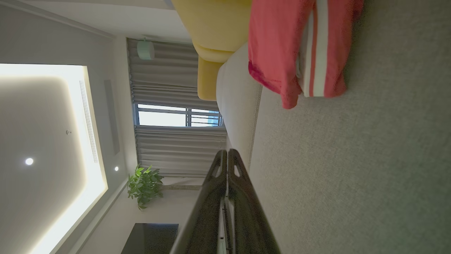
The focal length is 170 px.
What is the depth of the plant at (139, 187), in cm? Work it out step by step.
True size ≈ 67.8 cm
Opposite edges: (128, 195), (158, 175)
Apparent size = sqrt((158 - 128)^2 + (195 - 175)^2) = 36 px
Depth = focal length * true size / apparent size = 170 * 67.8 / 36 = 320.2 cm
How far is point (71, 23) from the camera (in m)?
2.043
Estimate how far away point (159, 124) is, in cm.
396.1
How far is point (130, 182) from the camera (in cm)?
337.9
